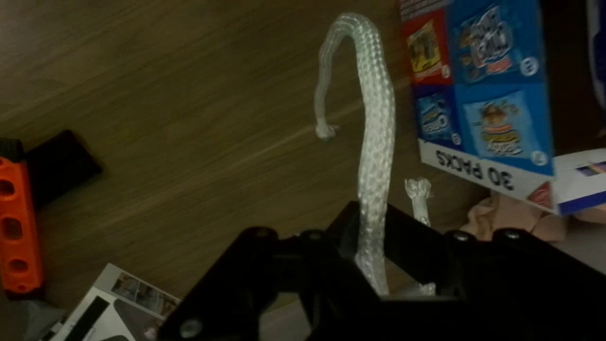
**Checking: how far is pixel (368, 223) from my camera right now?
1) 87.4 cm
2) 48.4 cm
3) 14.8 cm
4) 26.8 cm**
3) 14.8 cm

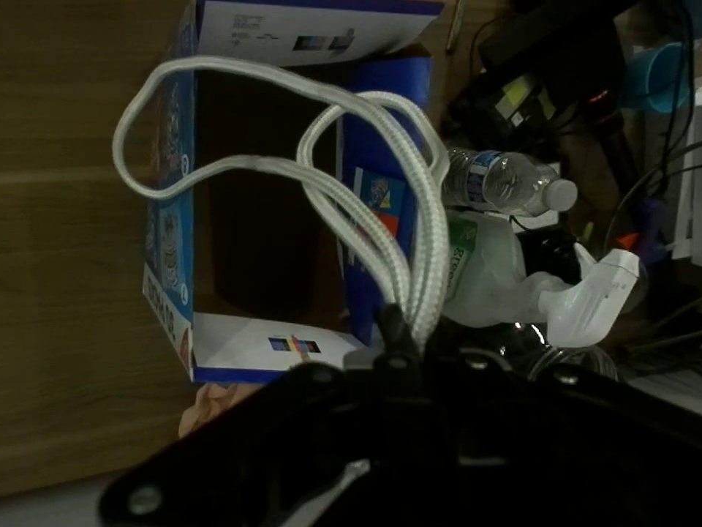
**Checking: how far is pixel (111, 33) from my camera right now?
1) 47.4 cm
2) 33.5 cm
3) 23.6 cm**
1) 47.4 cm

